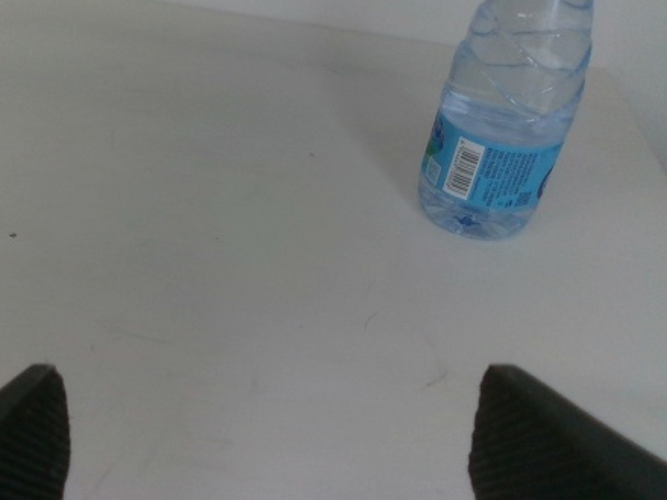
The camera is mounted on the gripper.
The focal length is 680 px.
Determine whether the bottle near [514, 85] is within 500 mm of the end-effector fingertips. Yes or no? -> yes
